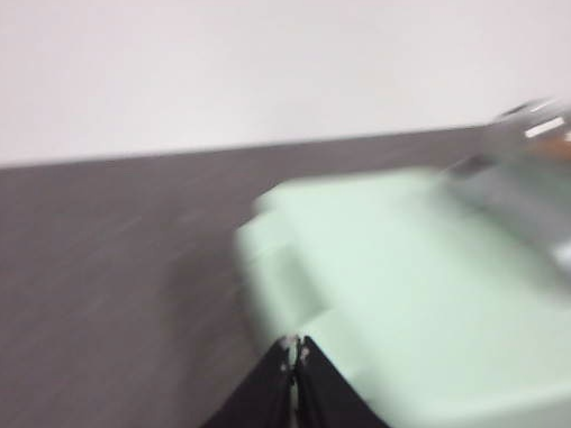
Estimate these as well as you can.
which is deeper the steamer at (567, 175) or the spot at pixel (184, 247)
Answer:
spot at pixel (184, 247)
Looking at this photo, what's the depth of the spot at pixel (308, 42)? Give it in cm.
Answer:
70.2
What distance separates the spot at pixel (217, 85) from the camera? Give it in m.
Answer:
0.696
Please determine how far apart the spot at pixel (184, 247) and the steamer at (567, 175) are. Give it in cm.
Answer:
33.0
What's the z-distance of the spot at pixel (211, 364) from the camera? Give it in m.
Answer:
0.360
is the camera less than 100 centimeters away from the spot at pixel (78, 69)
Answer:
yes
